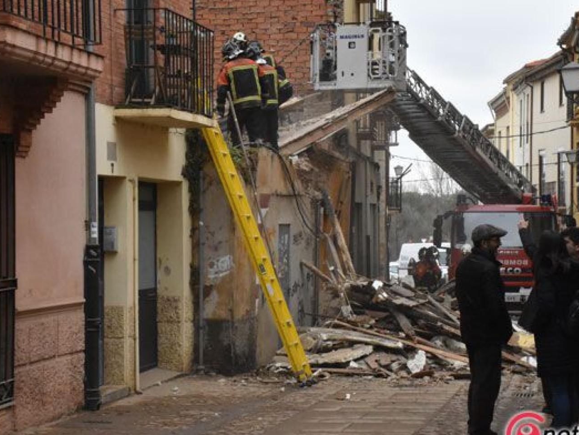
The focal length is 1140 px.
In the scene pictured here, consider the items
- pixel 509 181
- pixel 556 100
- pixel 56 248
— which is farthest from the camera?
pixel 556 100

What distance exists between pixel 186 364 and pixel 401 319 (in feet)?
13.5

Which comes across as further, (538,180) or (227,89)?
(538,180)

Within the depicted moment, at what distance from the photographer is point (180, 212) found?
49.2 ft

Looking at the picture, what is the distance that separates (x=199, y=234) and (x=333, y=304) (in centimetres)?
474

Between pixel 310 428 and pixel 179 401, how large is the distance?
98.4 inches

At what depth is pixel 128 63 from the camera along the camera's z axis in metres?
13.6

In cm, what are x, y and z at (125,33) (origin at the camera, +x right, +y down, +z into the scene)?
(-196, -219, 1363)

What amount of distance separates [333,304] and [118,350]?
6765 mm

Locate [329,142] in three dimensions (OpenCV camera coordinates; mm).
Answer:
(814, -1539, 23347)

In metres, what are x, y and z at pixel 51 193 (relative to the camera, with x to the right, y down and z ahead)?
(-2.39, -0.24, 11.44)

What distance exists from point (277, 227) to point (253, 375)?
8.82ft

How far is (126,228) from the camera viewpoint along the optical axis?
43.9 feet

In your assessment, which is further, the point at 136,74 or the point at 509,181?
the point at 509,181

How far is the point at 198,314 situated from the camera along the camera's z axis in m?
15.3

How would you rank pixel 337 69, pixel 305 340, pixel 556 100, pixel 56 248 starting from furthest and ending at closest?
pixel 556 100 → pixel 337 69 → pixel 305 340 → pixel 56 248

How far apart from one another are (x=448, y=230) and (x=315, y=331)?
18095mm

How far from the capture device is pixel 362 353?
625 inches

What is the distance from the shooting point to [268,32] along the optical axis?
936 inches

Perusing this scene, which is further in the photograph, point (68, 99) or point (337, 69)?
point (337, 69)

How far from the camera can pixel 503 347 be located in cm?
1671

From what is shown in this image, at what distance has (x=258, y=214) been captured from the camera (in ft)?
51.7

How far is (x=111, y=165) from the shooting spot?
1289cm
